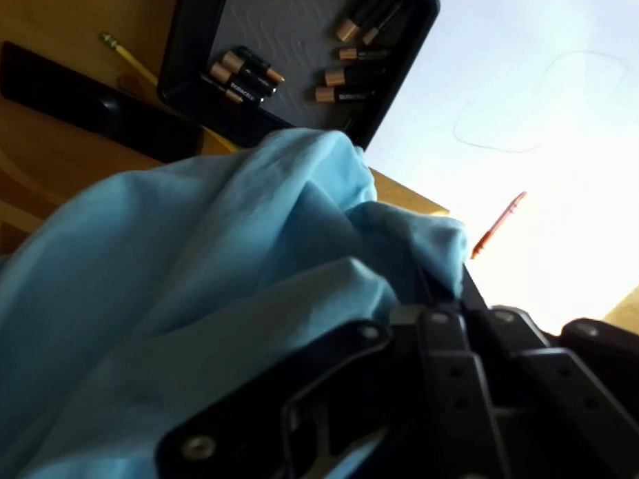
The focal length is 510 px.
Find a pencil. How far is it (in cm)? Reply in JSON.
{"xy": [515, 202], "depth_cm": 44.9}
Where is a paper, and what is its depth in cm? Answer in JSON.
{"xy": [570, 100], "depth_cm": 39.8}
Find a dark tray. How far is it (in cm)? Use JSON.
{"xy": [276, 18], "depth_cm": 40.5}
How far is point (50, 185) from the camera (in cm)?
53.3
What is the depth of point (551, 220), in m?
0.45
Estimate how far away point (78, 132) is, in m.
0.49
